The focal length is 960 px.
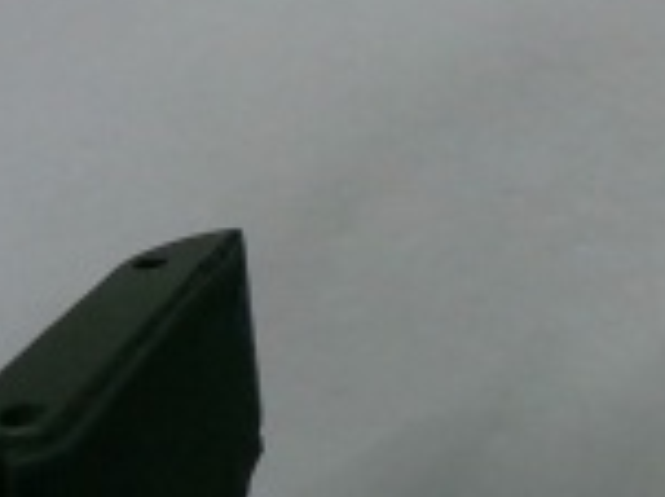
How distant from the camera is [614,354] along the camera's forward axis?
12.6 centimetres

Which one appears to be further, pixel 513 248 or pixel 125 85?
pixel 125 85

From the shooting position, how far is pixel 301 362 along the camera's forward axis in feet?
0.454

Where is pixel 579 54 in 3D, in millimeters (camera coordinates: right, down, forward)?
(39, -31, 147)

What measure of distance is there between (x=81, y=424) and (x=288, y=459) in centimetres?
6.6

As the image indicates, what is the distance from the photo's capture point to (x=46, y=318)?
0.501ft

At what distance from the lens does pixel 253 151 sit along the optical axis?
155 millimetres

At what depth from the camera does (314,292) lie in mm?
142

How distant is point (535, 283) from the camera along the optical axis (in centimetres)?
13.3

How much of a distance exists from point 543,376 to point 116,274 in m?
0.062

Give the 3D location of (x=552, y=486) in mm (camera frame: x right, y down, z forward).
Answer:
(29, 31, 122)

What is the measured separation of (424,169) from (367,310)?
0.078ft

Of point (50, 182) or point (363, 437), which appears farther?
point (50, 182)

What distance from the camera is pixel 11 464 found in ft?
0.219

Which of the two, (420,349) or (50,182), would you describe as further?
(50,182)

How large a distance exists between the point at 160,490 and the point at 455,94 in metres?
0.088

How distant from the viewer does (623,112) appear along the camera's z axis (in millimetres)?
140

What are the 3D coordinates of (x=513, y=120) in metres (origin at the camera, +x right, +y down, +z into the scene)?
(0.028, -0.020, 0.145)

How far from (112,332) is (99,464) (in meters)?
0.012

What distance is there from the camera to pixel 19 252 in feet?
0.521

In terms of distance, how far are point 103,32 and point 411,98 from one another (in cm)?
5.7
